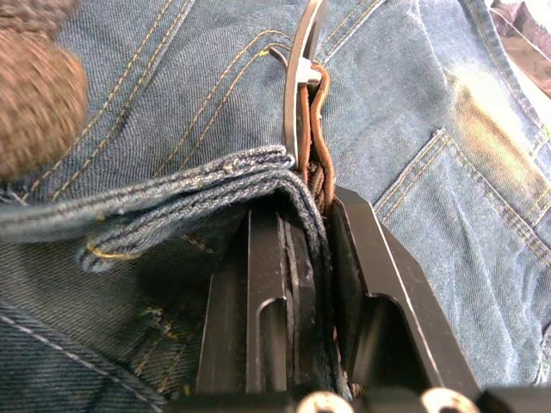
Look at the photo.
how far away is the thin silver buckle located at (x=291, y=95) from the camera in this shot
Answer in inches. It's 3.2 in away.
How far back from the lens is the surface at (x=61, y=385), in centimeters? The depth is 8.5 cm.
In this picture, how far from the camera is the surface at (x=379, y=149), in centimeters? Estimated at 19.5 cm.
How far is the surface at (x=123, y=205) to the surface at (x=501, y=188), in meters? About 0.273 m, straight-line.
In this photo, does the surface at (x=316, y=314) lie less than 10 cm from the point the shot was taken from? Yes.
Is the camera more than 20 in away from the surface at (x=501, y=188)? No.
